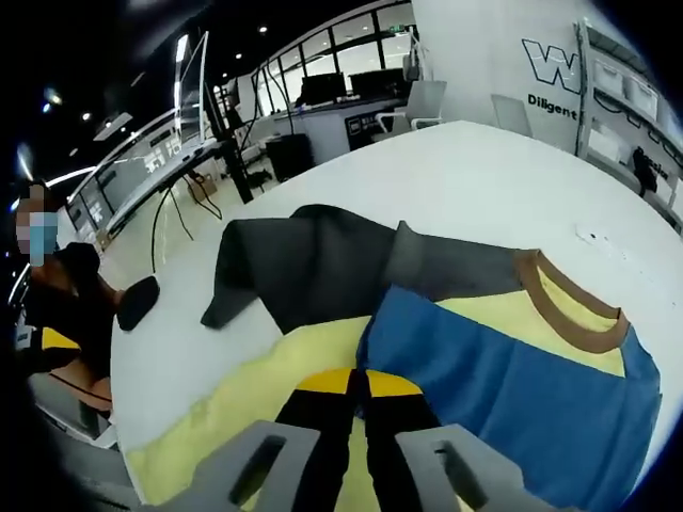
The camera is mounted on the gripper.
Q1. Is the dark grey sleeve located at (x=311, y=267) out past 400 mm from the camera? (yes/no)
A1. no

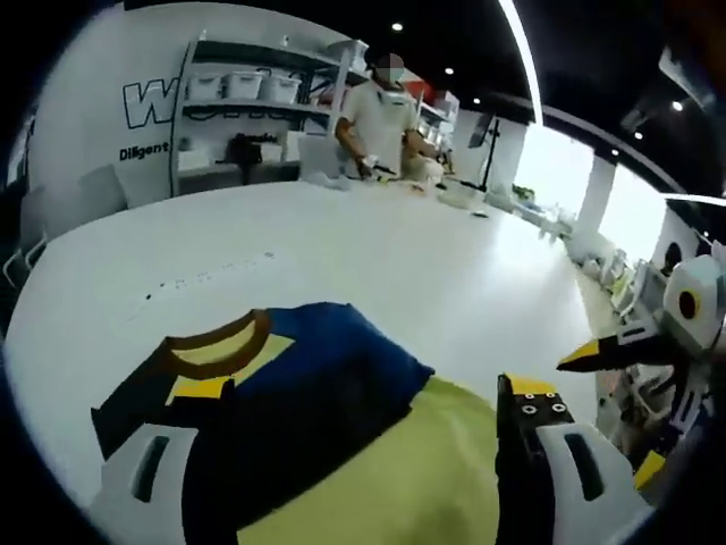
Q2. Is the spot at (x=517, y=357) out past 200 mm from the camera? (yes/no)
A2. yes

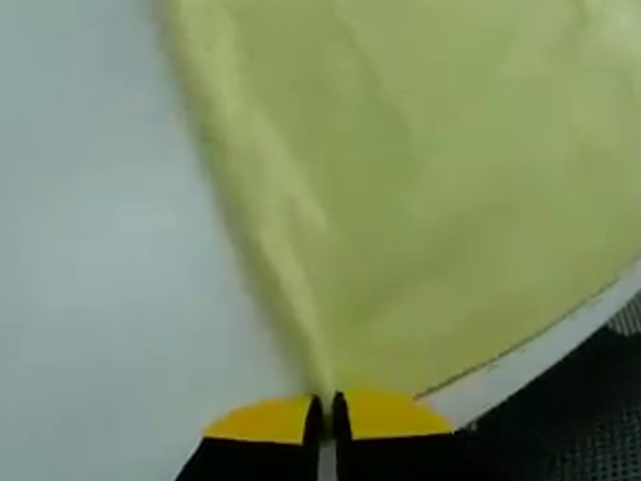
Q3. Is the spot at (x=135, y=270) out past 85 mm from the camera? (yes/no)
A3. yes

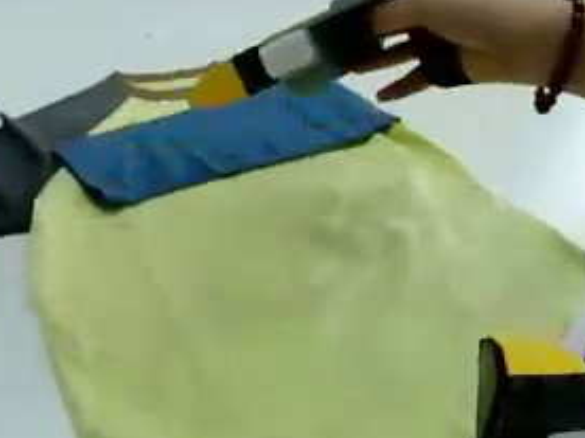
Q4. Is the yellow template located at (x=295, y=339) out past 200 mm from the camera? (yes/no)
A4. yes

